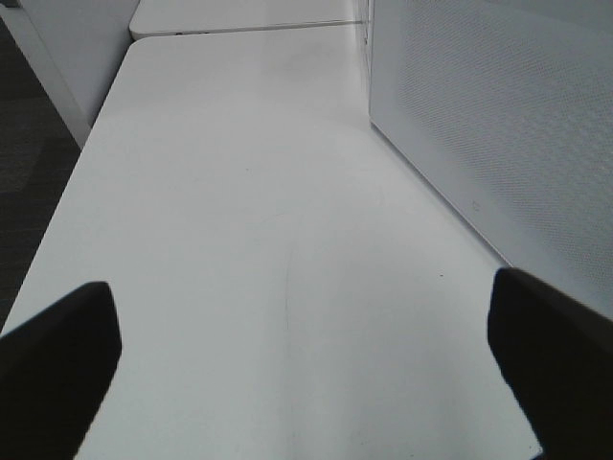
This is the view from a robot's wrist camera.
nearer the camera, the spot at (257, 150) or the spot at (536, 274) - the spot at (536, 274)
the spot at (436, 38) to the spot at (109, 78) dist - 47.5 cm
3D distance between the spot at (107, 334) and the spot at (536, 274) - 34.8 cm
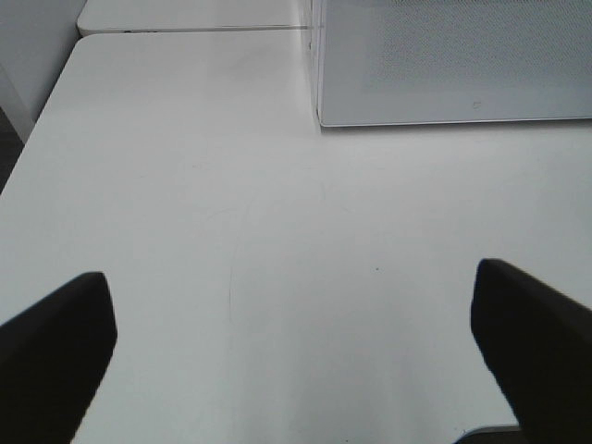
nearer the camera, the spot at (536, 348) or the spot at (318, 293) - the spot at (536, 348)
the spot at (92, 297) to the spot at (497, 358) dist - 9.9 cm
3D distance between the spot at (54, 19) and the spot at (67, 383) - 67.5 cm
